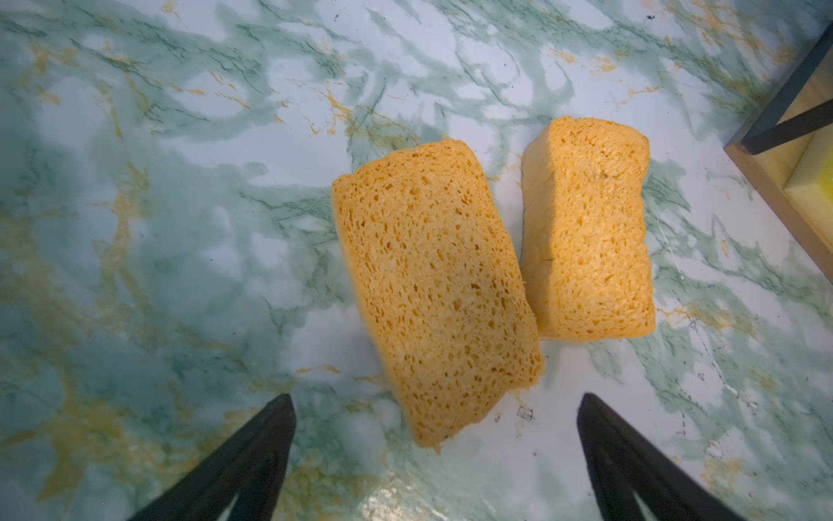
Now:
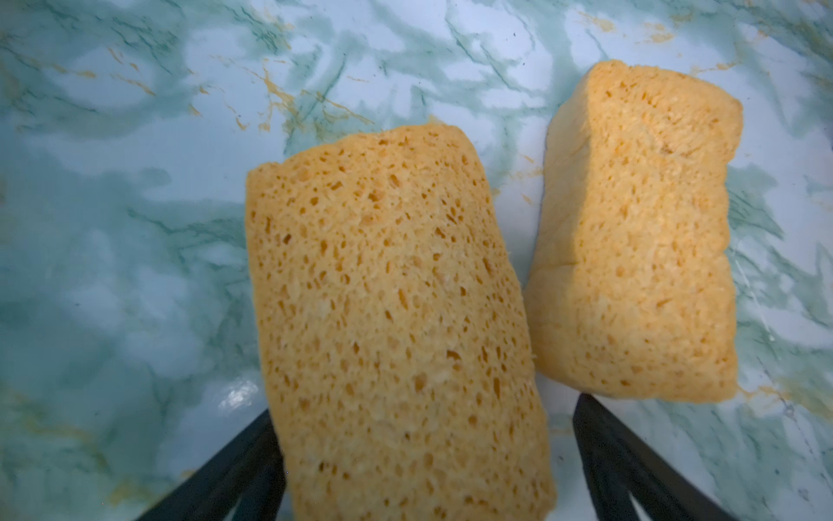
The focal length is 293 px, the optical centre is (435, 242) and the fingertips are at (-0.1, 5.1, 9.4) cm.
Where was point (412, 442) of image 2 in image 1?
[456, 340]
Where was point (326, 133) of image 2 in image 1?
[376, 137]
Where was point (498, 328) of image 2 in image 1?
[501, 268]
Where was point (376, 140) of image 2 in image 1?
[410, 154]
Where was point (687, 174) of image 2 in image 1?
[617, 191]
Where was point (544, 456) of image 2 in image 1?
[535, 340]
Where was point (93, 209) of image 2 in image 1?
[215, 192]
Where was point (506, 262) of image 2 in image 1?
[502, 226]
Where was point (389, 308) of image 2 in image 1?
[432, 262]
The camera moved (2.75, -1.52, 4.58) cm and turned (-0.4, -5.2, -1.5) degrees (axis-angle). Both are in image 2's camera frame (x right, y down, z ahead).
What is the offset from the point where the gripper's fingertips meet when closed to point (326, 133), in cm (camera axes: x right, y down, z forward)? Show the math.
Match in image 1: (376, 137)
Lens distortion: small
Corrected for the turn = (376, 137) rotated by (0.4, 5.2, 1.5) degrees = (406, 135)
Parallax in x = 406 − 326 = 80 px
Pixels from centre = 406 − 435 = -29 px
Depth = (focal length × move right − pixels from centre × move ahead) ÷ parallax = (293 × 2.75 − (-29) × 4.58) ÷ 80 = (805.75 − (-132.82)) ÷ 80 = 938.57 ÷ 80 = 11.7 cm
Right of the camera ≈ -4.4 cm
Down from the camera ≈ -4.1 cm
From the fingertips = (right, down, depth) − fingertips = (-4.4, -4.1, 11.7) − (-0.1, 5.1, 9.4) = (-4.3, -9.2, 2.3) cm
Is that point where the fingertips would close? no
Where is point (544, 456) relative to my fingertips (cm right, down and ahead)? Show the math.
Match in image 1: (535, 340)
Lens distortion: small
Corrected for the turn = (535, 340) rotated by (0.4, 5.2, 1.5) degrees = (563, 344)
Parallax in y = 344 − 456 = -112 px
Pixels from centre = 344 − 242 = 102 px
Depth = (focal length × move down − pixels from centre × move ahead) ÷ parallax = (293 × (-1.52) − 102 × 4.58) ÷ (-112) = (-445.36 − 467.16) ÷ (-112) = -912.52 ÷ (-112) = 8.1 cm
Right of the camera ≈ 3.0 cm
Down from the camera ≈ 5.6 cm
From the fingertips = (right, down, depth) − fingertips = (3.0, 5.6, 8.1) − (-0.1, 5.1, 9.4) = (3.1, 0.5, -1.3) cm
Is that point where the fingertips would close? maybe
